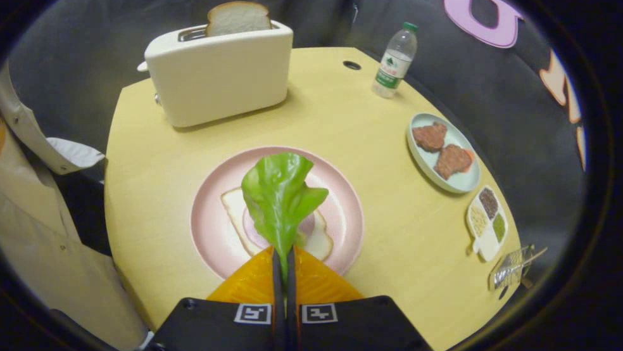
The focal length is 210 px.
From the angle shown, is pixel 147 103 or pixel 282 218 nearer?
pixel 282 218

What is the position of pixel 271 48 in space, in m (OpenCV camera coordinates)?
(-0.047, -0.194, 0.223)

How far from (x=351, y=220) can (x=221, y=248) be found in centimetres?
16.2

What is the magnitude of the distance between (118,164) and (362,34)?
84.7cm

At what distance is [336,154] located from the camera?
0.336m

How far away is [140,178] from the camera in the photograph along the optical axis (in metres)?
0.233

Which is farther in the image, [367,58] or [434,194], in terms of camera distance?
[367,58]

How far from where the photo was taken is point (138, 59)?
15.74 inches

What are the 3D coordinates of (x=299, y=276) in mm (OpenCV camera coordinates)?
(-5, 64, 101)

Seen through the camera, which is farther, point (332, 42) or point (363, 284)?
point (332, 42)

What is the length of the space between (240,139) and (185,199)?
5.46 inches

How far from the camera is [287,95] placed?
1.264 feet

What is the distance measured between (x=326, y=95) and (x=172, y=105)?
30.4 centimetres

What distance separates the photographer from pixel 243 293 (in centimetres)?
8.1

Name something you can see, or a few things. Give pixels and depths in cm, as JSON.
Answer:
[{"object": "cream toaster", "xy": [221, 80], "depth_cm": 23.2}, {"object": "flat bread slice", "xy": [238, 216], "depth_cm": 21.7}, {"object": "green lettuce leaf", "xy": [279, 194], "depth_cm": 14.0}, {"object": "round pink plate", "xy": [209, 229], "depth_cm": 21.3}, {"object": "round pale-yellow wooden desk", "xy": [383, 236], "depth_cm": 27.9}]

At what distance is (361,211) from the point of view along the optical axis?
24.7cm

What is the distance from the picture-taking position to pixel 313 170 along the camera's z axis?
0.280 metres

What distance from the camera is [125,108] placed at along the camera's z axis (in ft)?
0.935
